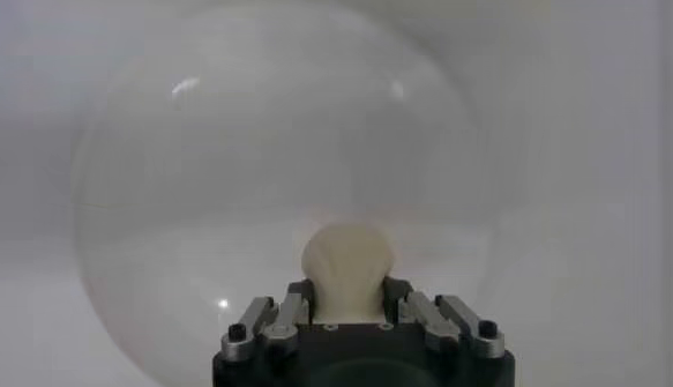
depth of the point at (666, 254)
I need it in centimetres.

35.5 cm

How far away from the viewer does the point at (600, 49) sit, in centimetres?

34.2 cm

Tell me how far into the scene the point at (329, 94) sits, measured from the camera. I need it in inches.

11.8 in

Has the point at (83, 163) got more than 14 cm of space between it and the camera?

yes

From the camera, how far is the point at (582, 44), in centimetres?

33.9 cm

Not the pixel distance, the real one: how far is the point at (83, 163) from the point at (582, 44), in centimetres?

41.6 cm

